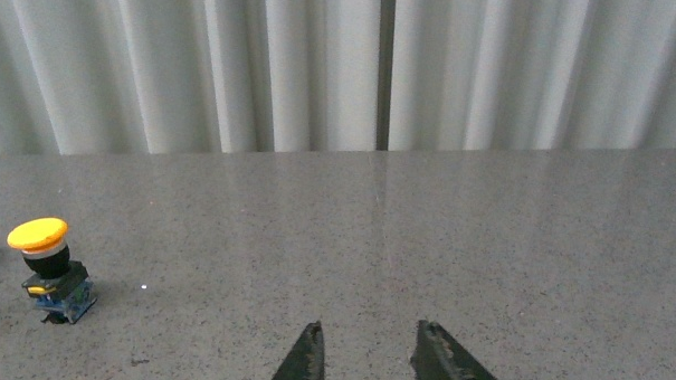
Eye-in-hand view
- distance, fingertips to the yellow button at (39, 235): 0.300 m
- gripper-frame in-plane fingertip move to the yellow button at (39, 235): 0.208 m to the left; 0.088 m down
